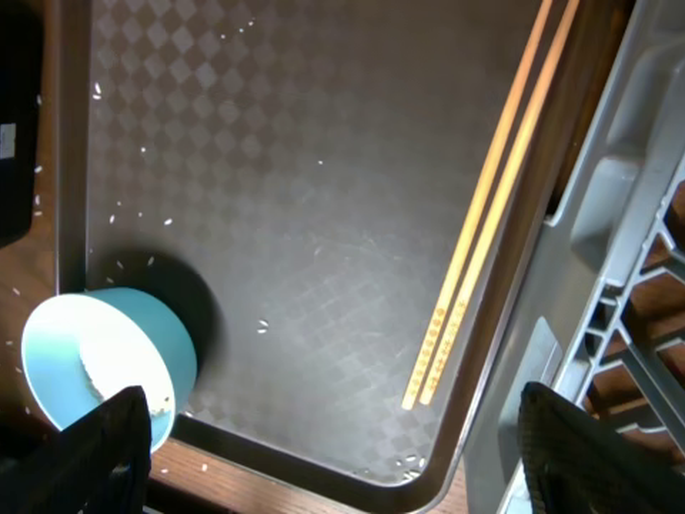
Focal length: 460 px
is the surface at (x=57, y=341) more distant from the lens than the surface at (x=413, y=304)
Answer:
yes
What's the as-the-crow-flies distance from the surface at (x=650, y=190) to the surface at (x=57, y=341)? Tell me briefly.
Answer:
About 36.5 cm apart.
Can you tell me whether the surface at (x=650, y=190) or the surface at (x=274, y=147) is closer to the camera? Tell me briefly.
Answer:
The surface at (x=650, y=190).
From this vantage point, how far off is the surface at (x=257, y=164)? Tell me briefly.
Answer:
28.0 cm or so.
I want to know how far the surface at (x=611, y=266) is from the camera. Tell me briefly.
Answer:
Somewhere near 15.3 cm.
distance camera the surface at (x=444, y=469)
Tell me briefly.
Answer:
29.2 cm from the camera.
Can you measure the surface at (x=274, y=147) to the surface at (x=611, y=266)? Tell me briefly.
Answer:
Approximately 19.0 cm.
Q: distance between the surface at (x=444, y=469) and the surface at (x=413, y=304)? Tell me briefly.
Answer:
Best guess: 10.8 cm.
